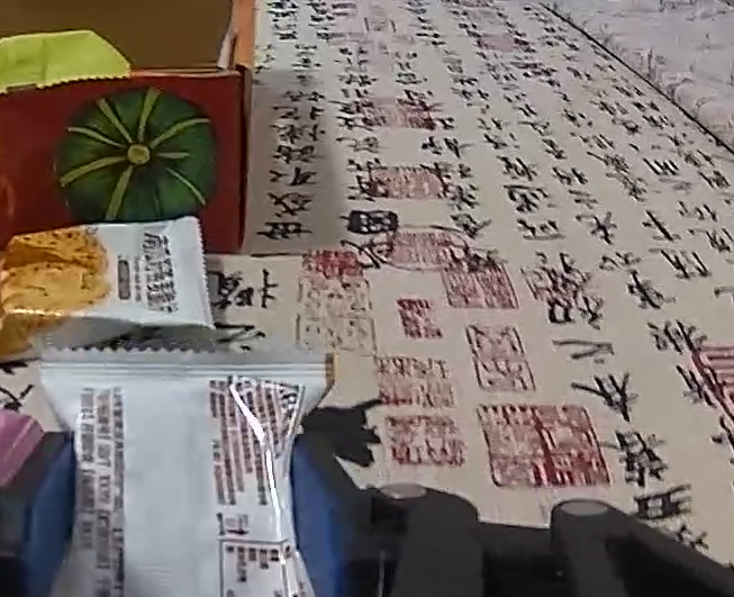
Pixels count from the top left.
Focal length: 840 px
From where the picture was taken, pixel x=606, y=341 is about 280 millimetres away.
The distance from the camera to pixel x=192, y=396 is 153 millimetres.
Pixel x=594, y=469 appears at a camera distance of 227 millimetres.
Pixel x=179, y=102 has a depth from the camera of 273 millimetres.
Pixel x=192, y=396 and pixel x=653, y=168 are 336 millimetres apart.
